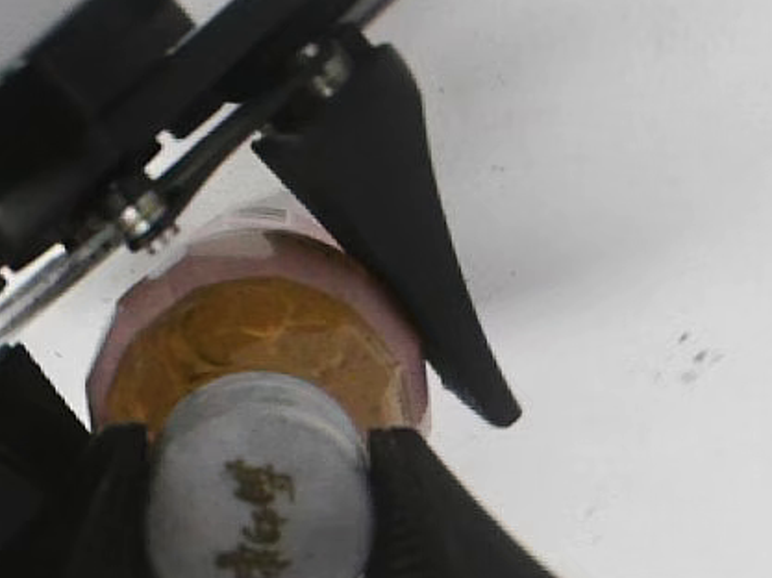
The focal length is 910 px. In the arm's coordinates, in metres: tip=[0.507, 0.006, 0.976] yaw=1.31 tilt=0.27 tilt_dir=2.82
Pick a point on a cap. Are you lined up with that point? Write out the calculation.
Cap: at (258, 527)
Where the gripper would land: (262, 499)
Error right in the image ~ -0.001 m
Error up in the image ~ 0.002 m
Image right, in the arm's axes = (cos(yaw), sin(yaw)) = (cos(1.31), sin(1.31)) = (0.258, 0.966)
Image up, in the arm's axes = (-sin(yaw), cos(yaw)) = (-0.966, 0.258)
Move = error right * image right + error up * image up = -0.001 * (0.258, 0.966) + 0.002 * (-0.966, 0.258) = (-0.002, 0.000) m
Target = tip + move = (0.507, 0.006) + (-0.002, 0.000) = (0.505, 0.006) m
Distance to move = sqrt((-0.002)**2 + 0.000**2) = 0.002 m
Lined up (within 0.02 m)? 0.002 < 0.02, so yes
